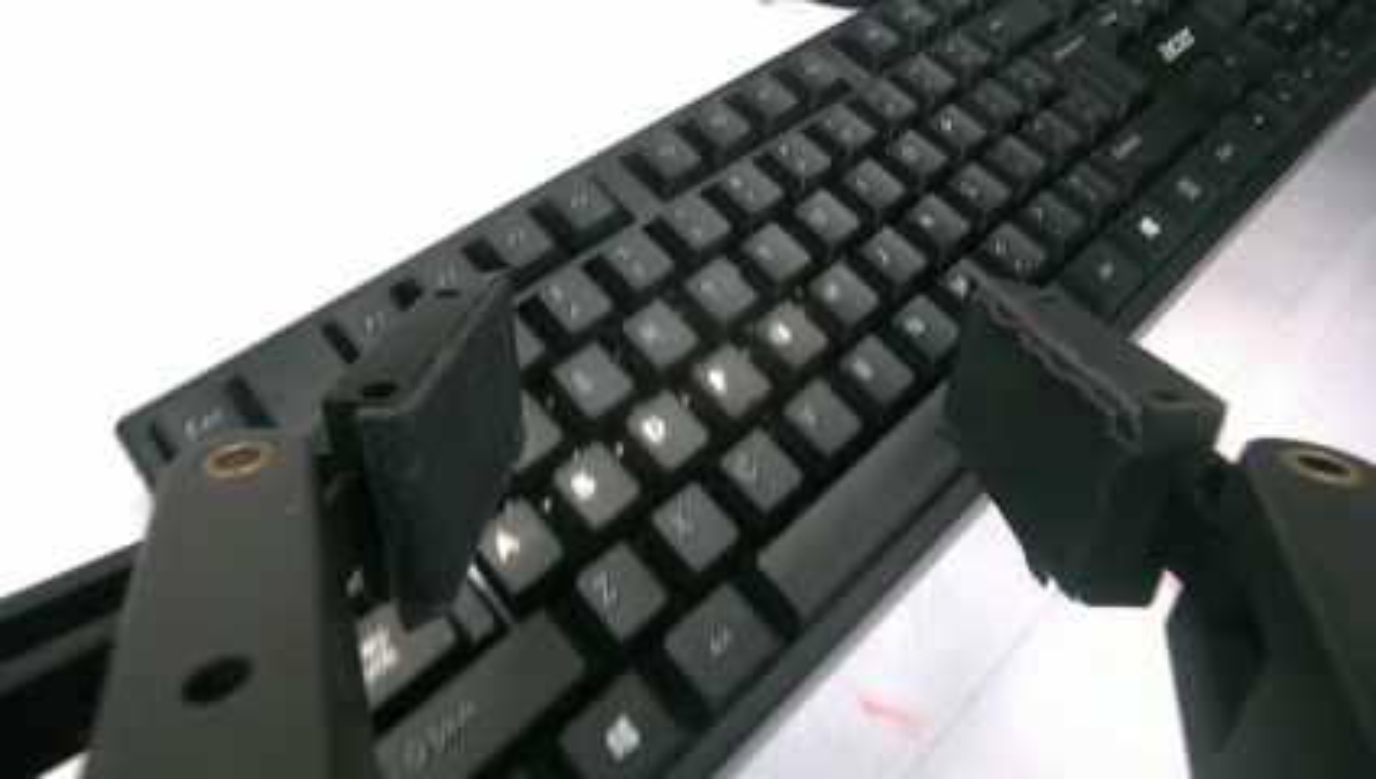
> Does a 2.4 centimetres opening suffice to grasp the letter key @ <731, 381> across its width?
Yes
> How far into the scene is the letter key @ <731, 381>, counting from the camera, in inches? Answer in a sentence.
The depth of the letter key @ <731, 381> is 6.1 inches.
